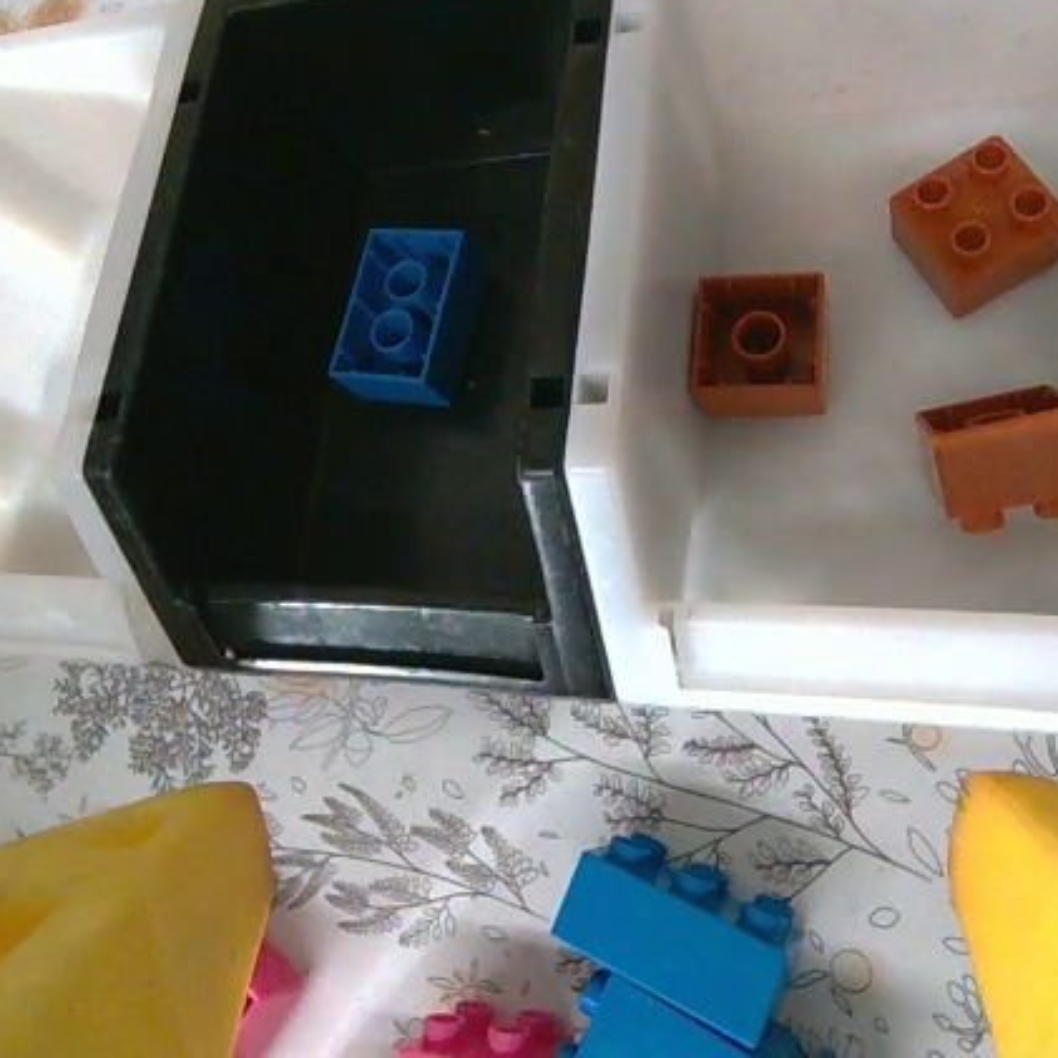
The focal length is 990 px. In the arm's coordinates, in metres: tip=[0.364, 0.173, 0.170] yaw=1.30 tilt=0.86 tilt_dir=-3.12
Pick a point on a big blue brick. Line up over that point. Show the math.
Big blue brick: pixel (709, 951)
Spot straight below the gripper: (815, 833)
Error right in the image: about -0.020 m
Error up in the image: about -0.022 m
Image right, in the arm's axes = (cos(yaw), sin(yaw)) = (cos(1.30), sin(1.30)) = (0.267, 0.964)
Image up, in the arm's axes = (-sin(yaw), cos(yaw)) = (-0.964, 0.267)
Move = error right * image right + error up * image up = -0.020 * (0.267, 0.964) + (-0.022) * (-0.964, 0.267) = (0.016, -0.025) m
Target = tip + move = (0.364, 0.173) + (0.016, -0.025) = (0.380, 0.148) m
Distance to move = sqrt(0.016^2 + (-0.025)^2) = 0.030 m
Lined up to begin with (within 0.02 m)? 0.030 >= 0.02, so no
